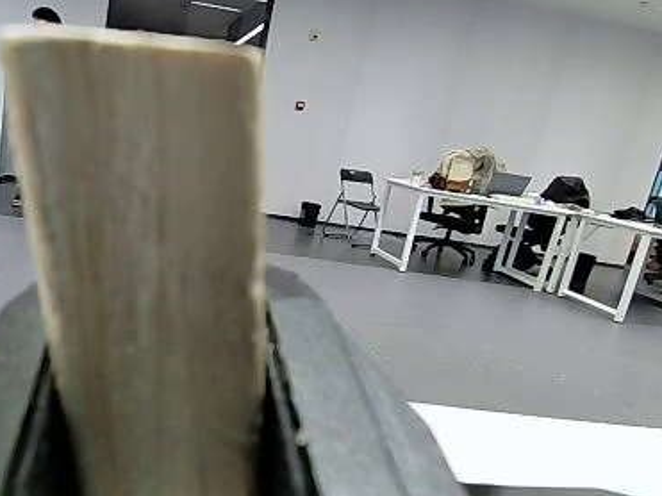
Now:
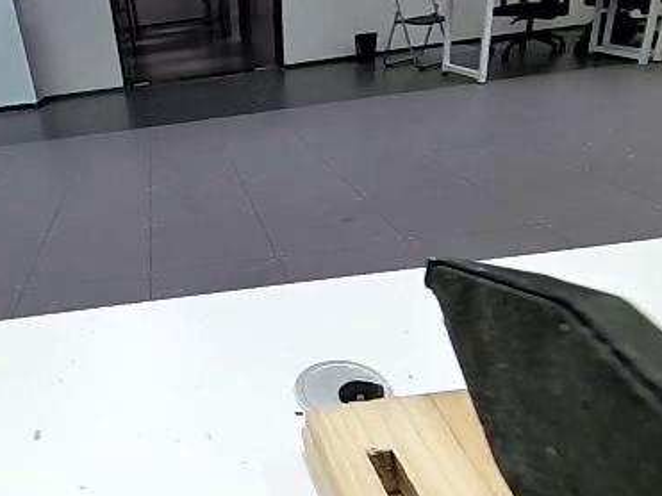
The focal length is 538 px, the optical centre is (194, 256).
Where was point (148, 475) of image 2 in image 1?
out of view
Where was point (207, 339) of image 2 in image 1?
hidden
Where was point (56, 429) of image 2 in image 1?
out of view
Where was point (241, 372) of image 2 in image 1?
hidden
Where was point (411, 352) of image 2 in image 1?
hidden
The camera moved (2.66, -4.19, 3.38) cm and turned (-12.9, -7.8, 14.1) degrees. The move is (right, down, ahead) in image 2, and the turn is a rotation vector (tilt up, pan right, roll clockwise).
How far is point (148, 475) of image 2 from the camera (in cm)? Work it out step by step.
Same point in image 1: out of view, so can't triangulate
Depth ≈ 29.7 cm
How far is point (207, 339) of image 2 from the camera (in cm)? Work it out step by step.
Same point in image 1: hidden, so can't triangulate
Depth ≈ 40.5 cm
